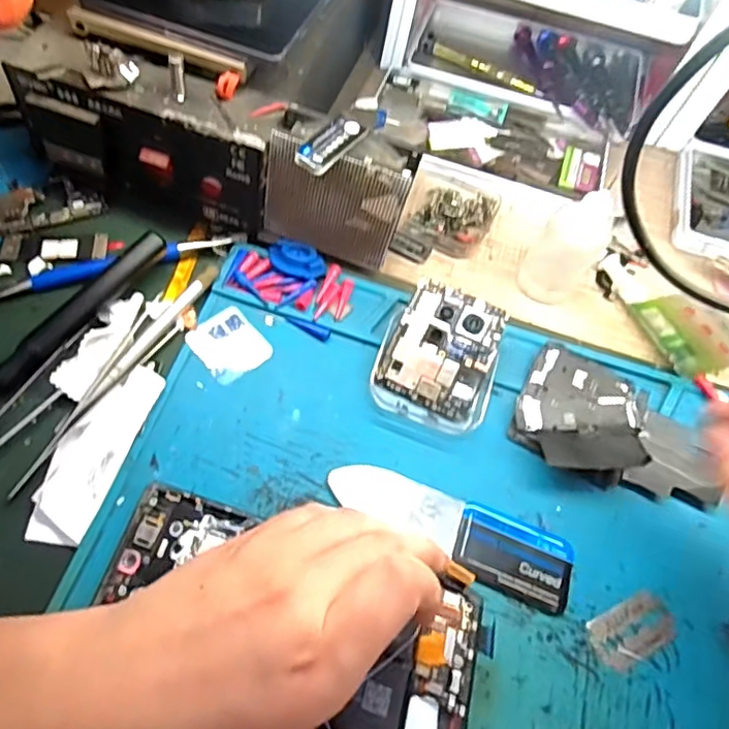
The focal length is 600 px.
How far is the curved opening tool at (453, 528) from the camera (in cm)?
29.6
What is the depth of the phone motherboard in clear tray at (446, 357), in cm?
33.2
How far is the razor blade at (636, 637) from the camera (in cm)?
27.5
